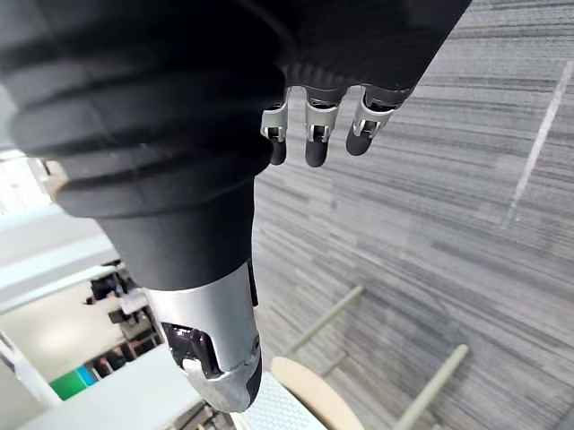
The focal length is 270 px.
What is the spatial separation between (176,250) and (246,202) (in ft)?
0.069

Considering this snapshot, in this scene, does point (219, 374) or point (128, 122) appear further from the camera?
point (219, 374)

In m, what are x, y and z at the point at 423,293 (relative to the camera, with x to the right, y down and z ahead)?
(0.435, 0.205, 0.813)

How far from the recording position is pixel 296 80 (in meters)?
0.090

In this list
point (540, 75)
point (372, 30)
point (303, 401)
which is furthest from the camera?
point (303, 401)

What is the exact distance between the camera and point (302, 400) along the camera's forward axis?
0.736m

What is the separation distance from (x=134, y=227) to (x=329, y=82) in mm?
78

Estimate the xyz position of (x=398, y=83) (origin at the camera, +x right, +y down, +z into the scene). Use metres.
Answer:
(0.042, -0.050, 0.094)

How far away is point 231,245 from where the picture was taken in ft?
0.233

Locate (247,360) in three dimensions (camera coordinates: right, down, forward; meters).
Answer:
(-0.011, 0.044, 0.087)

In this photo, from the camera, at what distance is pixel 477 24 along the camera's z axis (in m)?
0.518

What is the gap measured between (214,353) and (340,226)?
3.075 feet

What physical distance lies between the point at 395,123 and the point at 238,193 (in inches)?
30.04

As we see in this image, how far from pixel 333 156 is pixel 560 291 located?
2.156 ft

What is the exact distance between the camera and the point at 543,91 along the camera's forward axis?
1.583 ft

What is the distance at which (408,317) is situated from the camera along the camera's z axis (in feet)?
2.909

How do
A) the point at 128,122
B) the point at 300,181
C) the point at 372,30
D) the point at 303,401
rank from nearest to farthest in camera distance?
the point at 128,122
the point at 372,30
the point at 303,401
the point at 300,181

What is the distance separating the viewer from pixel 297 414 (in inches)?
27.68

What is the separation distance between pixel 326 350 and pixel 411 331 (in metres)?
0.539

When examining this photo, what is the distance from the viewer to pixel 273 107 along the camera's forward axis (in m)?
0.115

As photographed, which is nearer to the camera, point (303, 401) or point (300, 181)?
point (303, 401)

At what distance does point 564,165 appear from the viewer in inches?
19.49

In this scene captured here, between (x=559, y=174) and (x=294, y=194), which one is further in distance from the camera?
(x=294, y=194)
